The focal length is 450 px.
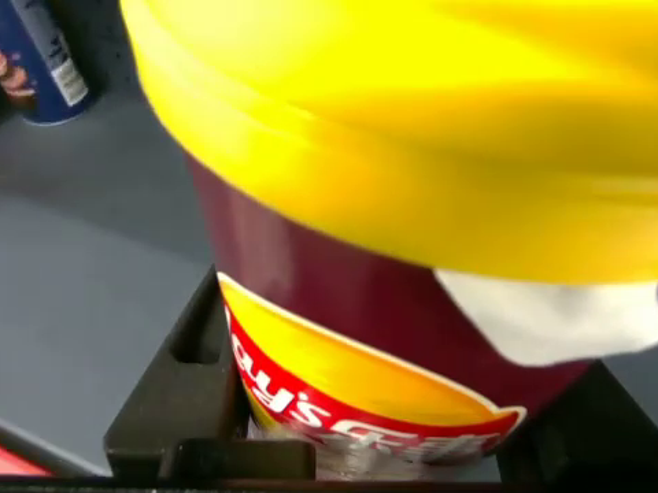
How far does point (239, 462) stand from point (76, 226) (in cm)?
30.4

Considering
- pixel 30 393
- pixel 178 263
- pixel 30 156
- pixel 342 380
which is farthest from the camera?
pixel 30 156

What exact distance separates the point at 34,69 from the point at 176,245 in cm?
19.2

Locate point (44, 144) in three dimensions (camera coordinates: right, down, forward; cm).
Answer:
(-23.7, -8.5, 37.0)

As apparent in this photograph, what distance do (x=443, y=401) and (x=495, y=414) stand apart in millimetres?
10

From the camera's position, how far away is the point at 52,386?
24.4cm

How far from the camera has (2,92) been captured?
40.9 centimetres

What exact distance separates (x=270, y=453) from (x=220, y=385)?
1.7cm

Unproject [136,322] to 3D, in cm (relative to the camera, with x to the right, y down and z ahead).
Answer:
(-11.7, 4.6, 27.2)

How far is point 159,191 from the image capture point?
34.4 cm

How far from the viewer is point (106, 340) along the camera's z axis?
263 millimetres

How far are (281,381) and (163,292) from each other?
0.241 m

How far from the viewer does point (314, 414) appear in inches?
2.70

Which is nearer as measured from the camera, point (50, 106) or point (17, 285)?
point (17, 285)

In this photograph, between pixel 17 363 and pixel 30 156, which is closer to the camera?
pixel 17 363

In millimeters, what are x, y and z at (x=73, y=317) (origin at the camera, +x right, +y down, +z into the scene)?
(-156, 43, 271)

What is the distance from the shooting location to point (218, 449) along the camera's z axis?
67 mm

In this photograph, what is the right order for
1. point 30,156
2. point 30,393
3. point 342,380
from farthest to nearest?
point 30,156, point 30,393, point 342,380

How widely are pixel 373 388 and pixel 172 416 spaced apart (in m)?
0.035

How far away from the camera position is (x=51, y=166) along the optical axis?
35.4 cm

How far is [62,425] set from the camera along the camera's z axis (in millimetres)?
231

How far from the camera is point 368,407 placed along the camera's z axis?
64 mm

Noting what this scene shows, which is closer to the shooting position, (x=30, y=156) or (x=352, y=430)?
(x=352, y=430)
